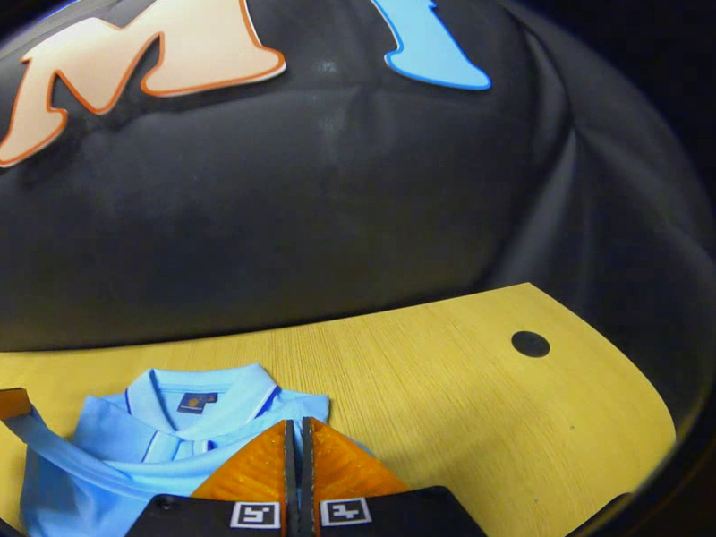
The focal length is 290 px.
Of the point at 114,307 and the shirt at 116,450, the one with the larger depth is the point at 114,307.
A straight line from the point at 481,427 to the shirt at 116,450 would be 32 cm long.
The point at 82,140 lies at a distance from the point at 114,307 of about 23 cm.
Out of the point at 481,427 and the point at 266,89, closest to the camera is the point at 481,427.
